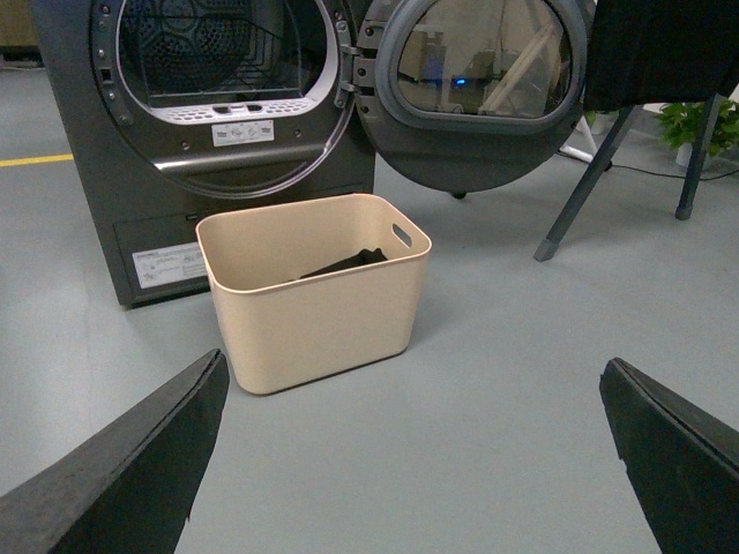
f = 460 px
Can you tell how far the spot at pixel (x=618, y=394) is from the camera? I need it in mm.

94 mm from the camera.

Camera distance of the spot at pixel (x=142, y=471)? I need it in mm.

69 mm or so.

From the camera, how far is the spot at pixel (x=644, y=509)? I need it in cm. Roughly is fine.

The depth is 9 cm.

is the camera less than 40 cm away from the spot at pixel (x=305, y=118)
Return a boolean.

false

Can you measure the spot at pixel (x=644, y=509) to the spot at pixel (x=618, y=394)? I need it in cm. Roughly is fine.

About 2 cm.

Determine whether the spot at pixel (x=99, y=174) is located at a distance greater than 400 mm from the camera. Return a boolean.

true

